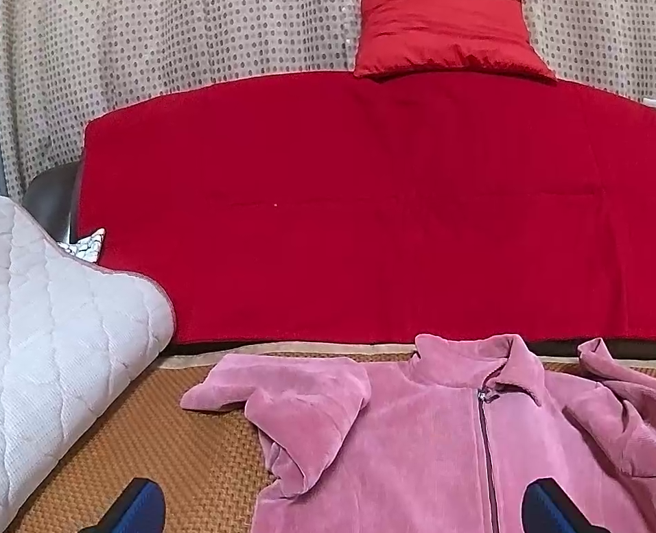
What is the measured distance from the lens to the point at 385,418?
0.606m

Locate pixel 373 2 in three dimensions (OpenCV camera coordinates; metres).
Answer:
(0.141, -0.902, 1.212)

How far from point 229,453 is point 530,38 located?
152.0 cm

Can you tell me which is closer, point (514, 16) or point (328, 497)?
point (328, 497)

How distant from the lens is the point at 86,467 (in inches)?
21.09

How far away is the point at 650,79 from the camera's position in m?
1.116

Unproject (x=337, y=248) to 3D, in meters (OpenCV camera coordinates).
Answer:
(0.021, -0.038, 0.890)

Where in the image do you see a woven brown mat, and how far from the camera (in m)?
[178, 479], 0.514 m

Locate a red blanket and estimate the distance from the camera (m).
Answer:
(398,211), 0.904 m

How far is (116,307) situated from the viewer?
0.776 metres

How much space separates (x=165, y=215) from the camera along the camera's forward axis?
972mm

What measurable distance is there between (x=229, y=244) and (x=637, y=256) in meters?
0.944

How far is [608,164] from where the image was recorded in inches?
34.34

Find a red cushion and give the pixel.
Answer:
[446, 36]

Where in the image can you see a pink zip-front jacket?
[432,506]

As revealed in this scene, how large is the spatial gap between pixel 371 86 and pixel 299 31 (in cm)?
48.6

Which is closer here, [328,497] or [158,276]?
[328,497]

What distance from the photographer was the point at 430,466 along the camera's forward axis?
49.7cm

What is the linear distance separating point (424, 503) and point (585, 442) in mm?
291

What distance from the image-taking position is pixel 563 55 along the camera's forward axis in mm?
1207

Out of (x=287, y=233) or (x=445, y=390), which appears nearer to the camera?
(x=445, y=390)
